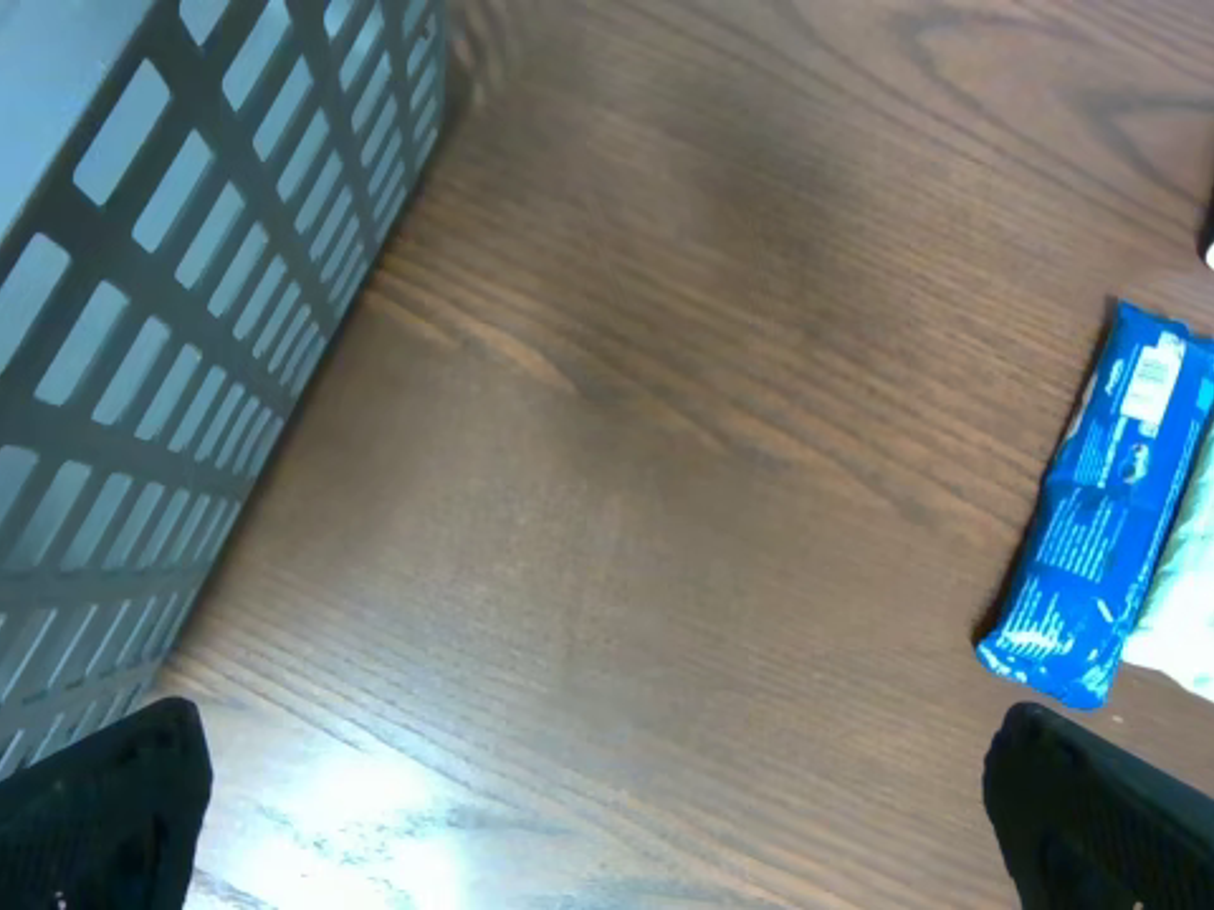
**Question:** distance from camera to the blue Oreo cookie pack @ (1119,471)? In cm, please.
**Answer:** Estimated at 37.3 centimeters.

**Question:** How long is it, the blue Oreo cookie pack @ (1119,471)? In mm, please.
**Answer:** 185 millimeters end to end.

